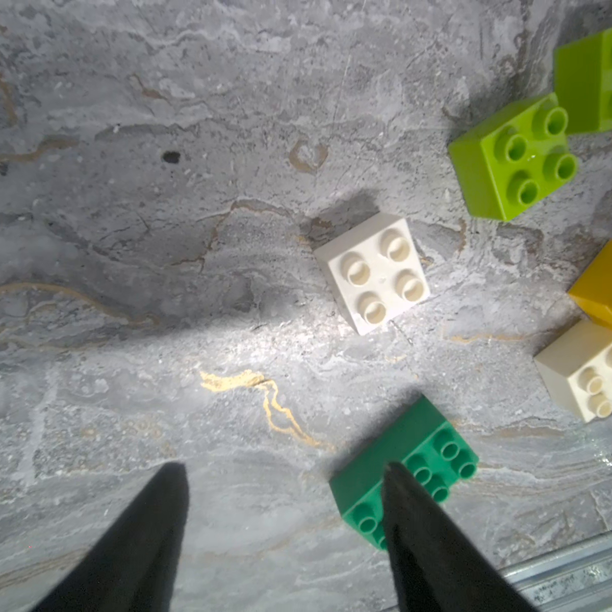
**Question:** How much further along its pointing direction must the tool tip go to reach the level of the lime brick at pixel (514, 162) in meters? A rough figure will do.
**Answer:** 0.06 metres

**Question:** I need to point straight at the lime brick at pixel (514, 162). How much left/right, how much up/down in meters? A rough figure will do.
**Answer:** right 0.08 metres, up 0.07 metres

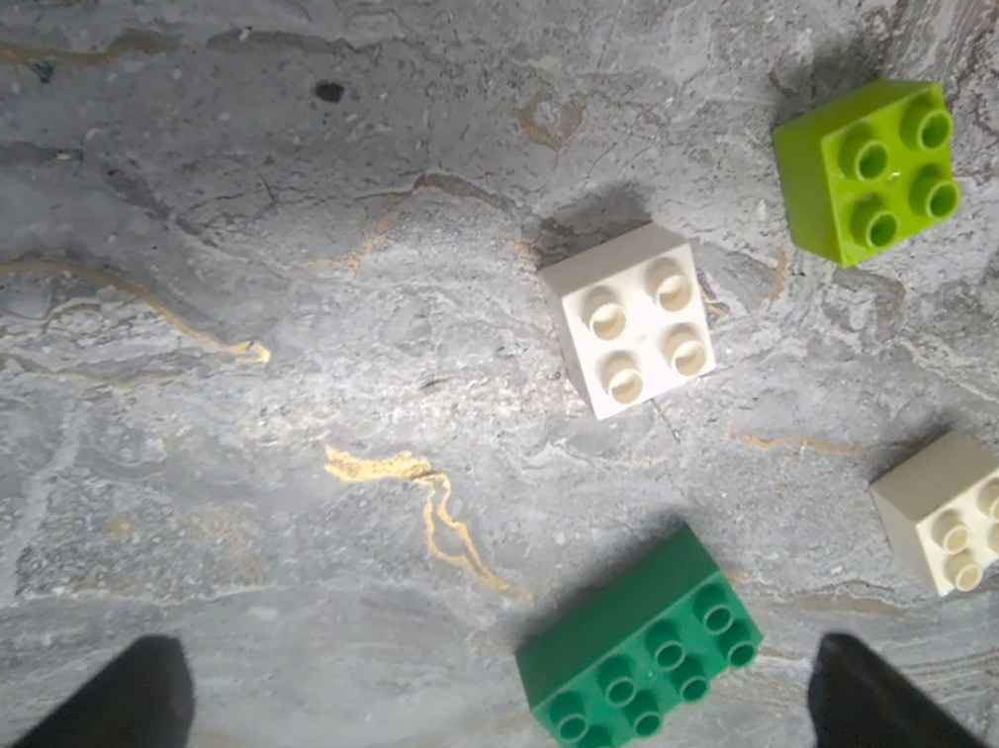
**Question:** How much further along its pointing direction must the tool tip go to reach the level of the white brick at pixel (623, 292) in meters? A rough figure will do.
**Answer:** 0.07 metres

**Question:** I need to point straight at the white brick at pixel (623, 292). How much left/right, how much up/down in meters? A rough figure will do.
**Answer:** right 0.03 metres, up 0.02 metres

